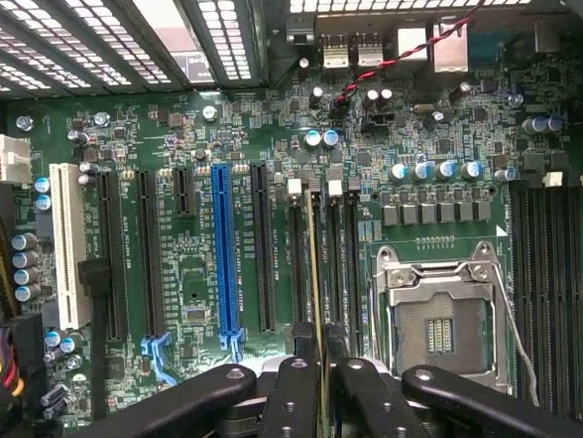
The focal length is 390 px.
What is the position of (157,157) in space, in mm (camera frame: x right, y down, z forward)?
(-74, -34, 214)

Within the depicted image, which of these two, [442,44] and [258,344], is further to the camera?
[258,344]

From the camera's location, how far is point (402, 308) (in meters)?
0.215

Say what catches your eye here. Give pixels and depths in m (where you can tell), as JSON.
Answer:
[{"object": "CPU socket", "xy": [438, 321], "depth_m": 0.216}, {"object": "ram", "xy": [315, 271]}]

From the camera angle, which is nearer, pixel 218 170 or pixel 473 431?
pixel 473 431

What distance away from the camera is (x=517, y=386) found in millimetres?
220

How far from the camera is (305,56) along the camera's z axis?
0.207 metres

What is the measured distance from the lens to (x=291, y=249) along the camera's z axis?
8.48 inches

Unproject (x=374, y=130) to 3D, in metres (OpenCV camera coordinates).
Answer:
(0.045, -0.048, 0.213)

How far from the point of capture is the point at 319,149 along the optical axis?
21.5 centimetres

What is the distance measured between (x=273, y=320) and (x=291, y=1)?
0.156 meters

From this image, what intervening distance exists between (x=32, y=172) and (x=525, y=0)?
262 millimetres

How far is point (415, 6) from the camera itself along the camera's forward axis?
6.86 inches

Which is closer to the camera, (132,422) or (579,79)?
(132,422)

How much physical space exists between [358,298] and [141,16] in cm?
16.6

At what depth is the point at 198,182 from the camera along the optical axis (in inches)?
8.44

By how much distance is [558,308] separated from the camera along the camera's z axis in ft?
0.711

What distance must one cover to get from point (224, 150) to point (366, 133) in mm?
79
